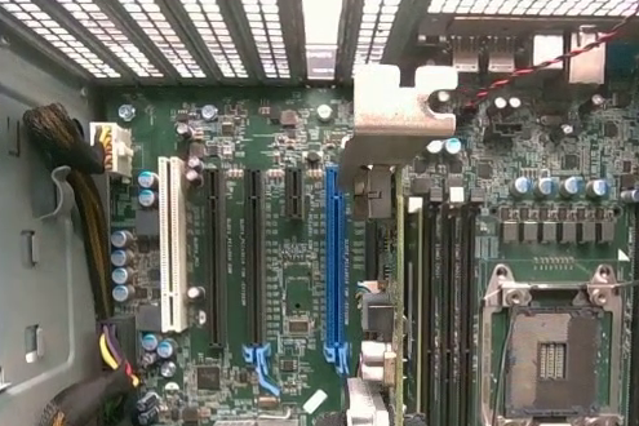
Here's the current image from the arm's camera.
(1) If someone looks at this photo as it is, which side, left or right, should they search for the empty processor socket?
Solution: right
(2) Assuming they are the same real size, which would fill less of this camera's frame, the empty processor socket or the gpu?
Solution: the empty processor socket
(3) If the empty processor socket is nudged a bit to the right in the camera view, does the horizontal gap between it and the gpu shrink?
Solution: no
